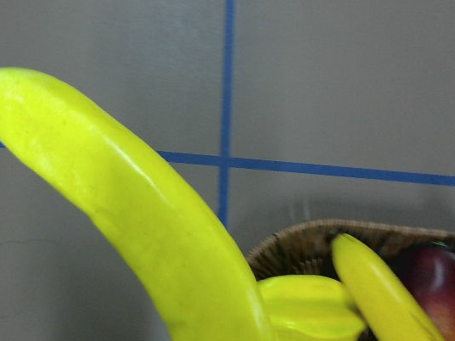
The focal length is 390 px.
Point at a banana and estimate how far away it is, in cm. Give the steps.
Pixel: (407, 333)
Opposite edges: (368, 323), (409, 293)
Size in the image = sqrt((409 - 368)^2 + (323 - 293)^2) = 51 px
True size ≈ 3.8 cm
Distance from the camera = focal length * true size / size in the image = 390 * 3.8 / 51 = 29.1 cm
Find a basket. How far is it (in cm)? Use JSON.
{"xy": [299, 248], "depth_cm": 35.4}
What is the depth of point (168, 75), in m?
0.40
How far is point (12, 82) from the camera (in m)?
0.15
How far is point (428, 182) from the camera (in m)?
0.40
